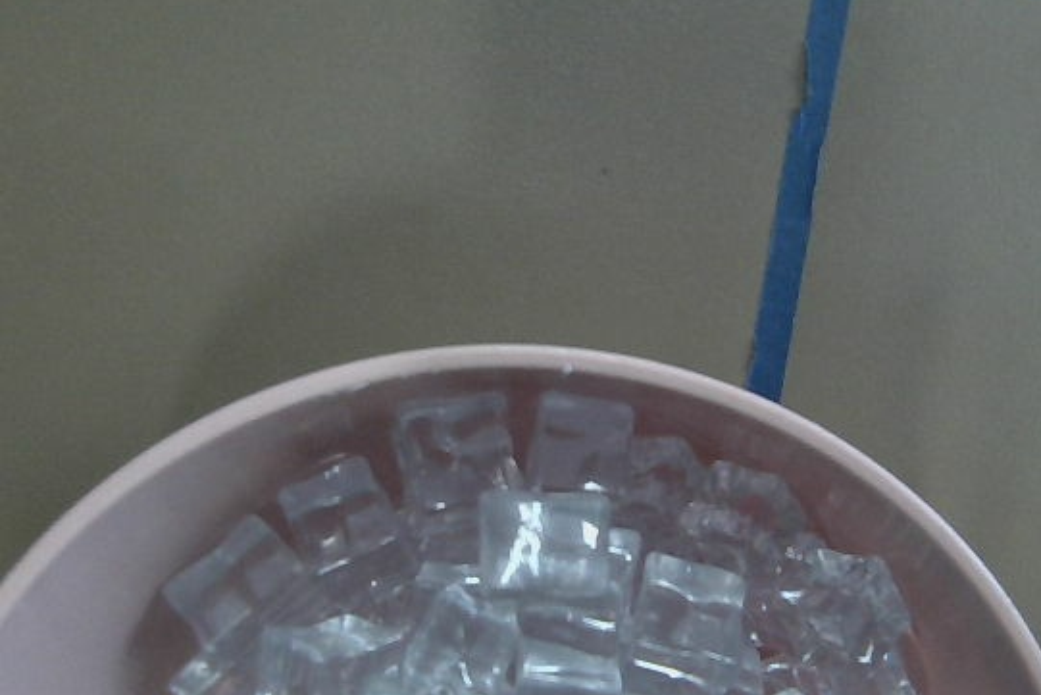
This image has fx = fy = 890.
How wide should I open the fingers to get around the ice @ 580,443?
=> 19 millimeters.
Camera distance of the ice @ 580,443?
=> 181 millimeters.
